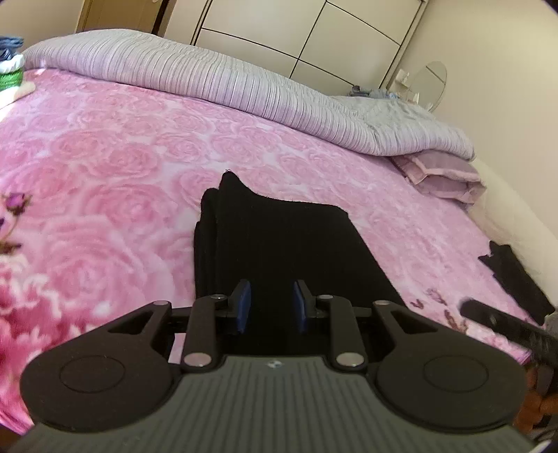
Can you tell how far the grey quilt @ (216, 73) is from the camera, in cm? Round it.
69 cm
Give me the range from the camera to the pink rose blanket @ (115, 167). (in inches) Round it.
13 in
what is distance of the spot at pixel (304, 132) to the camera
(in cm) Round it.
83 cm
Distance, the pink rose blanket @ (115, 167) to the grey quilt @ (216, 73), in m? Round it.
0.53 m
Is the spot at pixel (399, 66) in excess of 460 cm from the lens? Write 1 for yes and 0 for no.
0
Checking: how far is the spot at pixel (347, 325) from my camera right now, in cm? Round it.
8 cm
